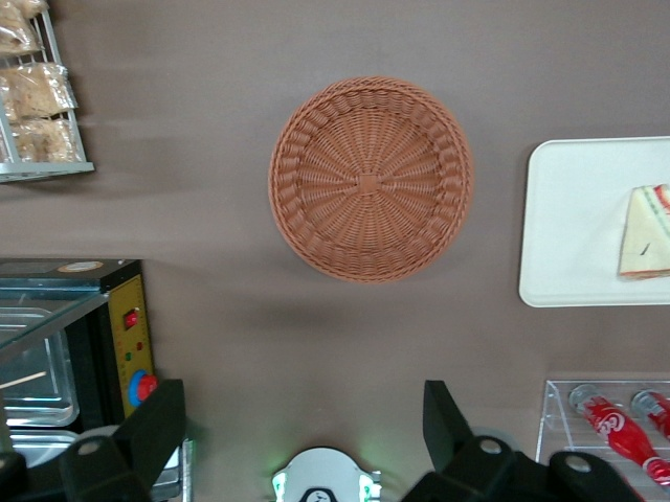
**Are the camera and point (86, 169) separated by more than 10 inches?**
Yes

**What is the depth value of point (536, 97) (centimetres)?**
59.8 centimetres from the camera.

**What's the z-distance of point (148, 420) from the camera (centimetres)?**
The camera is 12.0 centimetres from point (148, 420).

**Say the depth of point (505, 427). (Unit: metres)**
The camera is 0.735 metres from point (505, 427).

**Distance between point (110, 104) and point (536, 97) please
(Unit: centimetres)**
Estimated: 64.6 centimetres.

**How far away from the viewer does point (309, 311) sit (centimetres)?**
Point (309, 311) sits about 69.4 centimetres away.

